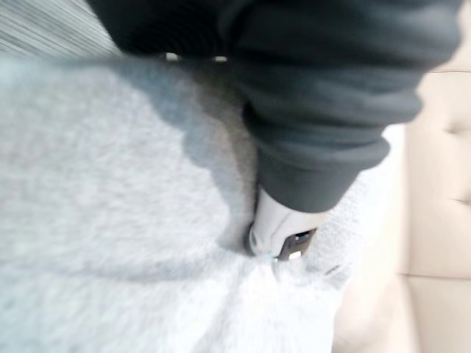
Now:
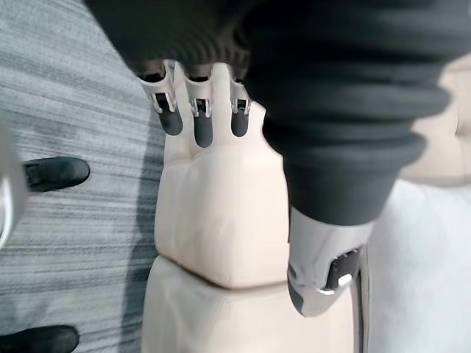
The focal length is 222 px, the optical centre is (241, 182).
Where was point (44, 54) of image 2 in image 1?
out of view
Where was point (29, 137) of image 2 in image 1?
out of view
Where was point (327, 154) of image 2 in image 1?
on the gripper
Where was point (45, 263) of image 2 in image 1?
out of view
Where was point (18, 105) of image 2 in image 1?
out of view
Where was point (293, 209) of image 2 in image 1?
on the gripper
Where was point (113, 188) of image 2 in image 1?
out of view
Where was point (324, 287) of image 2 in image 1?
on the gripper
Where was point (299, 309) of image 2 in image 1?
on the gripper
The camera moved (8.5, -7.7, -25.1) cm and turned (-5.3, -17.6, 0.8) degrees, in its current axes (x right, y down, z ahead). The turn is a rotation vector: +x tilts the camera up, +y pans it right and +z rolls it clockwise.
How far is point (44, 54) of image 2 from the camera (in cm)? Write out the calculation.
In image 1: out of view, so can't triangulate
Estimated depth ≈ 49.5 cm
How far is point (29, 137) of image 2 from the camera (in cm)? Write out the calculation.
In image 1: out of view, so can't triangulate
Estimated depth ≈ 46.8 cm
